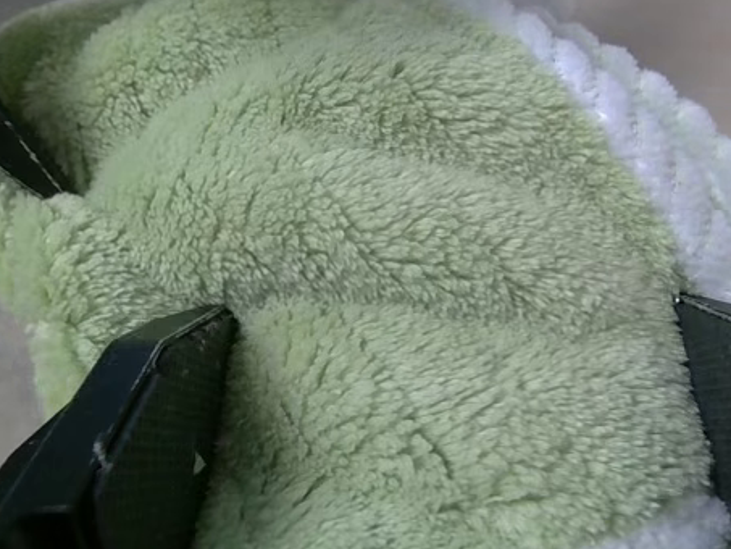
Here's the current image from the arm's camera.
3D distance between the surface at (617, 330) and the surface at (492, 448) ... 1 in.
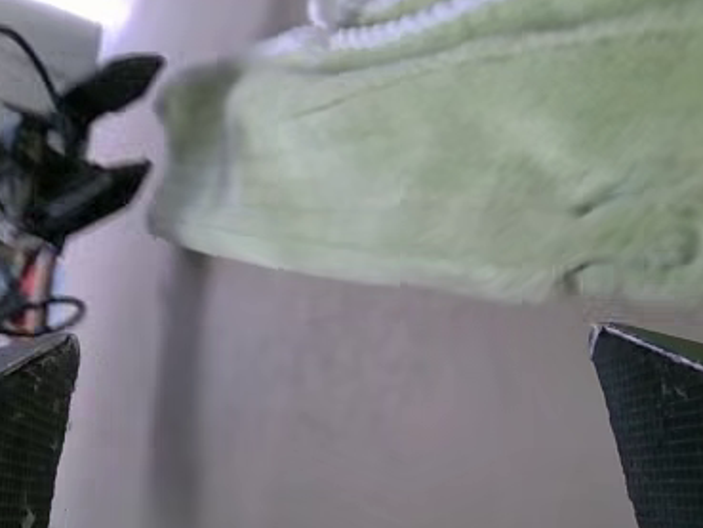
3D distance between the surface at (387, 119) and the surface at (294, 460) ... 5 in.
